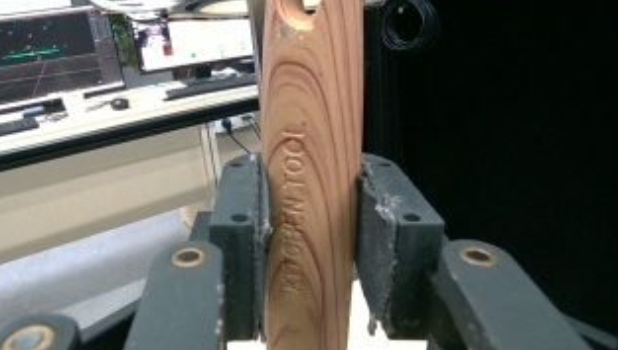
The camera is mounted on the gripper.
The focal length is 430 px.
How far off is pixel (295, 337) from whoever took this picture (metres)? No need to be exact. Format: JSON
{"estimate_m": 0.1}
Compute the norm of the vector from pixel (441, 16) to pixel (295, 337). Report lengths in metres. No need to be exact. Format: JSON
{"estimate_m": 1.4}
Report the point-to-point distance between pixel (492, 20) and pixel (543, 190). Report lengths in metres. No need to be exact. Format: JSON
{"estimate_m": 0.5}
how far behind pixel (441, 16), depth-wise, is pixel (109, 238) (metres)? No need to be exact. Format: JSON
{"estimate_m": 0.7}
What is the distance between the camera and pixel (68, 220) (metres)? No need to be exact. Format: JSON
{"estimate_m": 1.4}
For the log: distance between pixel (109, 238) and pixel (68, 220) (metres)? No need to be exact. Format: JSON
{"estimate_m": 0.7}
How far is pixel (543, 190) from where the picture was taken (metres)? No need to be exact. Format: JSON
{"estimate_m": 1.2}
depth of pixel (34, 206)
Report lengths in metres. No need to be exact. Format: JSON
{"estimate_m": 1.3}
